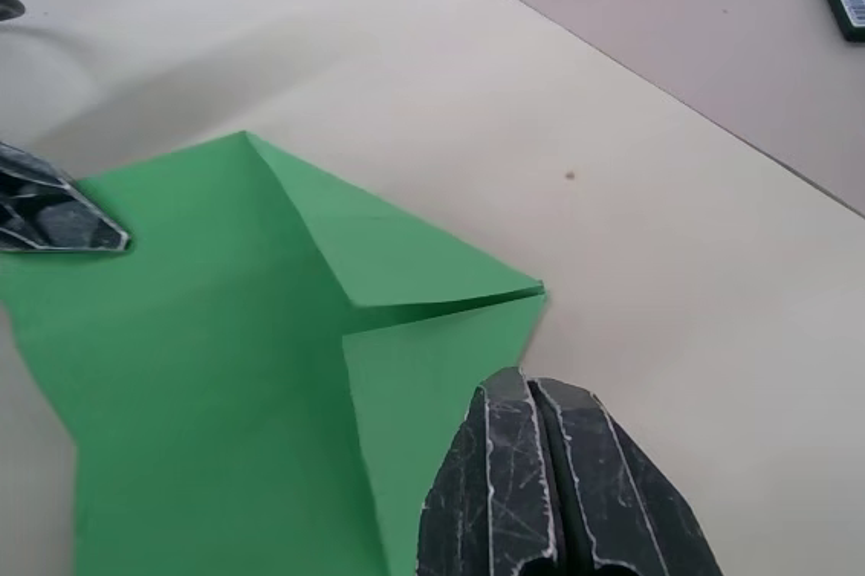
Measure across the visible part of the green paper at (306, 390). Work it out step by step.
Actual span: about 13.9 cm
Edge pixels: (76, 442), (524, 342)
Apparent span = sqrt((524 - 76)^2 + (442 - 342)^2) = 459 px
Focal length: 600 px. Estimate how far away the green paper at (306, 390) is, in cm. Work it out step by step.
Distance from the camera = focal length * actual span / apparent span = 600 * 13.9 / 459 = 18.2 cm
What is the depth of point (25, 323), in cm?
20.2
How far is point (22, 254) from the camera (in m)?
0.209
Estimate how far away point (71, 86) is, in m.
0.263
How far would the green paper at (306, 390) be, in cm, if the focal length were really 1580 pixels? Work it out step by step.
Distance from the camera = focal length * actual span / apparent span = 1580 * 13.9 / 459 = 47.8 cm
